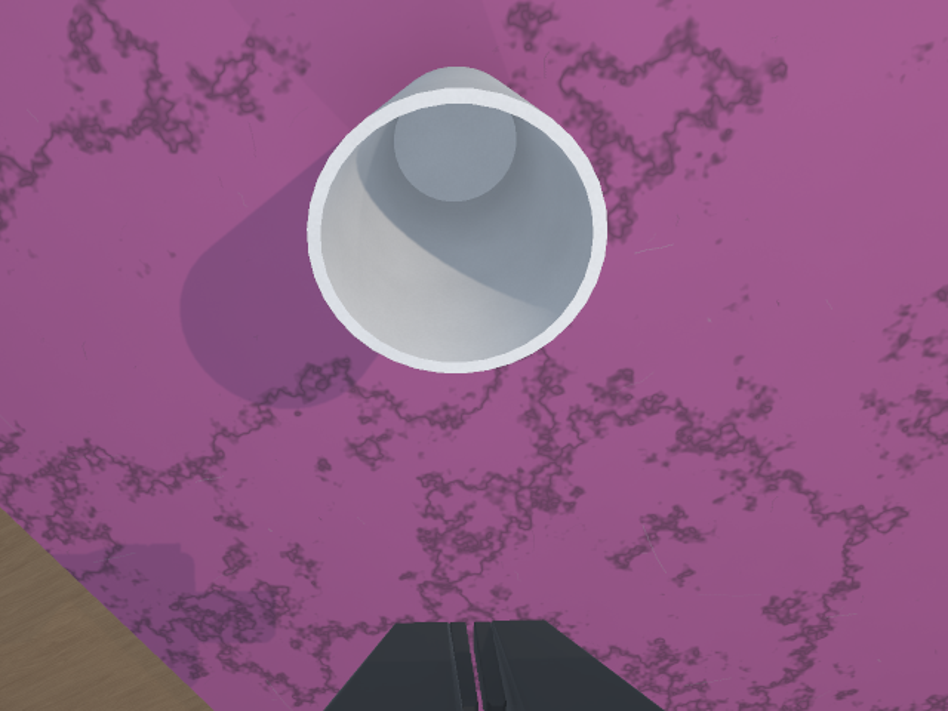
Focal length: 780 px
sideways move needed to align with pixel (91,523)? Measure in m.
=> 0.144 metres left
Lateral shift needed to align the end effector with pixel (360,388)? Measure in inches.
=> 0.9 inches left
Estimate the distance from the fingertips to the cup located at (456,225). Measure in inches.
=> 6.3 inches
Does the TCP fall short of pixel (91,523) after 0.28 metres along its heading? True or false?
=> false
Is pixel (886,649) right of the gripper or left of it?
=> right
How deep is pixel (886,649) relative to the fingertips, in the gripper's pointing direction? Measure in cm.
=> 20.3 centimetres
